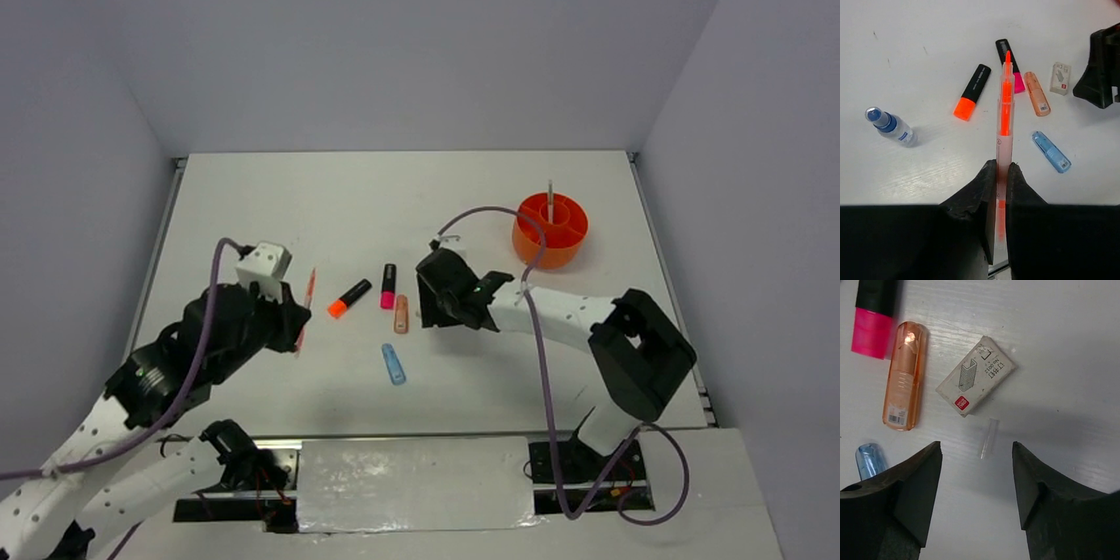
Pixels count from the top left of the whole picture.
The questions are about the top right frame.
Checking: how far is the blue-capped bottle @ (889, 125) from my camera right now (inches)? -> 10.6 in
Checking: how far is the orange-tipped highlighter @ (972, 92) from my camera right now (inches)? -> 15.1 in
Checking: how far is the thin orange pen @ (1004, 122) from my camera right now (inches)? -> 5.0 in
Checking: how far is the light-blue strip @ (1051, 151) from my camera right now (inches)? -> 15.4 in
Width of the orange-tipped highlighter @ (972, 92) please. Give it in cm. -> 2.6 cm
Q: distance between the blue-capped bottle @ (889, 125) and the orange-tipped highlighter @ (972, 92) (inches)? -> 6.0 in
